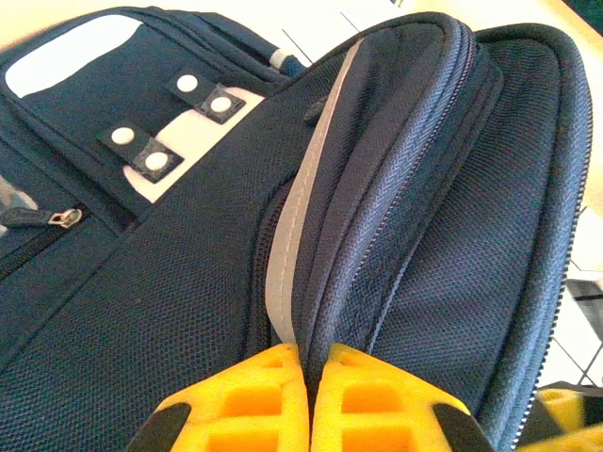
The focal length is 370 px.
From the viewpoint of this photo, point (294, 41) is 18 inches away.
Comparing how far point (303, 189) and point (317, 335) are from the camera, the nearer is point (317, 335).
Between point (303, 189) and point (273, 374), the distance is 2 inches.
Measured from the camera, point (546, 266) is 3 inches away.
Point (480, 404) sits 3 inches from the camera.
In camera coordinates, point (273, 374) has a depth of 3 inches.
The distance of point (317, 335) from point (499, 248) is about 2 inches.
